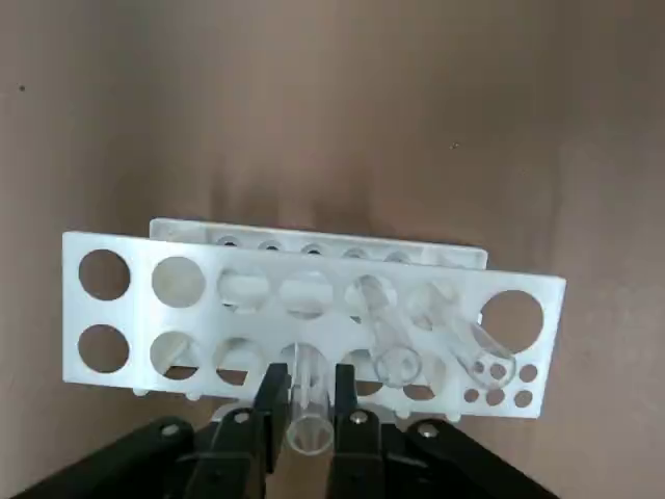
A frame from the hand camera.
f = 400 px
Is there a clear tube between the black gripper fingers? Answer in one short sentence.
Yes, a clear tube is between the gripper fingers.
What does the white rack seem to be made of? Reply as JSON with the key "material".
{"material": "plastic"}
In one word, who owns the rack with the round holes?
Unknown
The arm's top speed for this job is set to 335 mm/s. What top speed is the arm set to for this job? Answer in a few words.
335 mm/s
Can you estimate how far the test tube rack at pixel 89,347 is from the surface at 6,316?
about 5.9 cm
